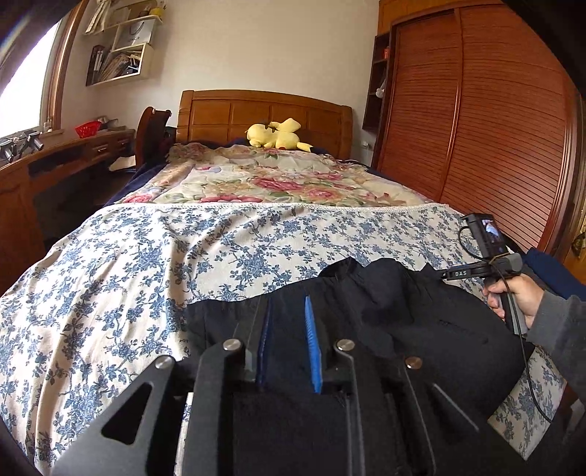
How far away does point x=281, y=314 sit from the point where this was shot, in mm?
Estimated at 280 mm.
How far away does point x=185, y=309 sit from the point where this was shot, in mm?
Estimated at 283 mm.
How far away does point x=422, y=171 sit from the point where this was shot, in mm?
Estimated at 1176 mm.
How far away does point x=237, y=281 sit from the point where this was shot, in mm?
Estimated at 365 mm.
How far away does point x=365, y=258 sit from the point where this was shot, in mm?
Estimated at 486 mm.
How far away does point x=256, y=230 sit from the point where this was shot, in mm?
Estimated at 528 mm.
